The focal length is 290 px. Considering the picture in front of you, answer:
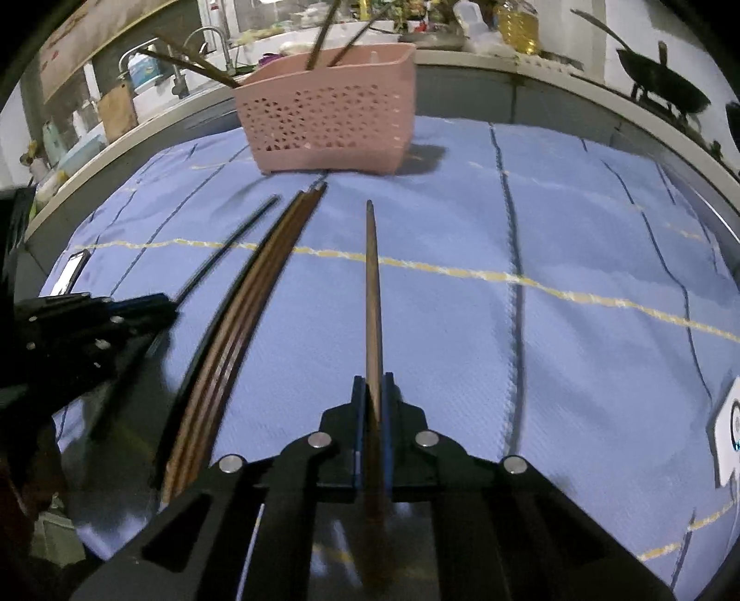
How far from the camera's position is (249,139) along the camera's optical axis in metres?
0.22

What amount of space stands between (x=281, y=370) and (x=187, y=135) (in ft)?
2.46

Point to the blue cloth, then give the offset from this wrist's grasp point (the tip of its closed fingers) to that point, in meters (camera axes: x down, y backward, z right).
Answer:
(578,370), offset (-0.009, 0.013, 0.105)

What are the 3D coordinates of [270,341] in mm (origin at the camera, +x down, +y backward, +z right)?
(14, -147, -56)

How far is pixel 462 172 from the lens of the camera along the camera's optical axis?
0.741 ft

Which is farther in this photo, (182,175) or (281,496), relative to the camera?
(182,175)

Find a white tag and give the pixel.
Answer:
(730, 425)

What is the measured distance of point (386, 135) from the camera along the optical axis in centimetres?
19.8

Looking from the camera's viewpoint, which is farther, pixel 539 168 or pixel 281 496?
pixel 539 168

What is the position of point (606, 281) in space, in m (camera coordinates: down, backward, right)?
(-0.024, -0.143, 0.158)

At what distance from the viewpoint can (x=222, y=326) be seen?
6.02 inches

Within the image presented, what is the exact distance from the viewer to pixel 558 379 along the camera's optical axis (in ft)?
0.38

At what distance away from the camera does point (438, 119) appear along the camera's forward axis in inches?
13.48

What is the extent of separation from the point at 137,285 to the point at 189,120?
0.60 m

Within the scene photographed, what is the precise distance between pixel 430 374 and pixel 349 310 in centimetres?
5.5

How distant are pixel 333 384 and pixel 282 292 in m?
0.07

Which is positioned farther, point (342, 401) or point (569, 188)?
point (569, 188)

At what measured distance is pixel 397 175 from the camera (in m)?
0.23

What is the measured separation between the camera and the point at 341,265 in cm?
17.2
